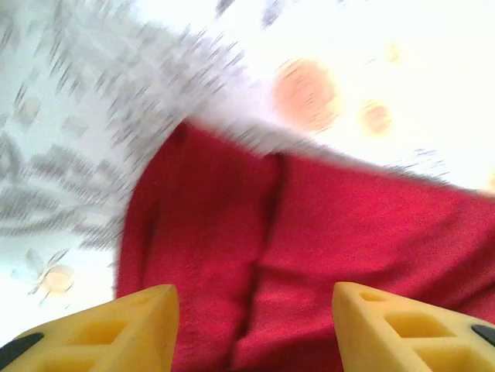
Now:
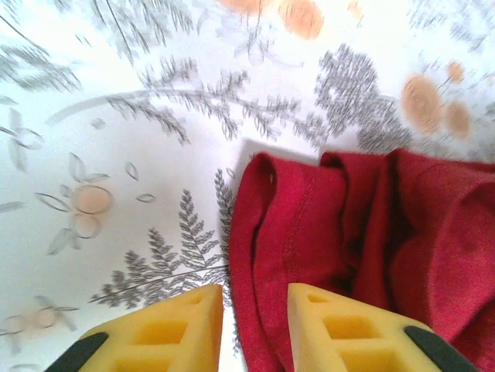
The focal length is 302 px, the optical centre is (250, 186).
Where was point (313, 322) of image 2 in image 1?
on the gripper
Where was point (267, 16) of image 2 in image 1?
[339, 130]
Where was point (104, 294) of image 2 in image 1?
out of view
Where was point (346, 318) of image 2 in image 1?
on the gripper
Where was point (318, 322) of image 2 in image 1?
on the gripper
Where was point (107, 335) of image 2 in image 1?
on the gripper
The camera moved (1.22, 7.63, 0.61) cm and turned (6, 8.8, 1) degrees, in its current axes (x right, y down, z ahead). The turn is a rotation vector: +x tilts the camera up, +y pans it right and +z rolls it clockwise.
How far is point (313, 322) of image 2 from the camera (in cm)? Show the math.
In image 1: it moves with the camera, so can't triangulate
Depth ≈ 6.7 cm
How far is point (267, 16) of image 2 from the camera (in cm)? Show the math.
In image 1: (339, 130)
Lens distortion: small
Corrected for the turn = (339, 130) rotated by (-6, -8.8, -1) degrees = (289, 162)
Disparity in y = 162 - 16 = 146 px
Pixels from centre = 162 - 186 = -24 px
Depth = (focal length × move down - pixels from centre × move ahead) / disparity = (302 × 7.63 - (-24) × 0.61) / 146 = (2304.26 - (-14.64)) / 146 = 2318.9 / 146 = 15.9 cm
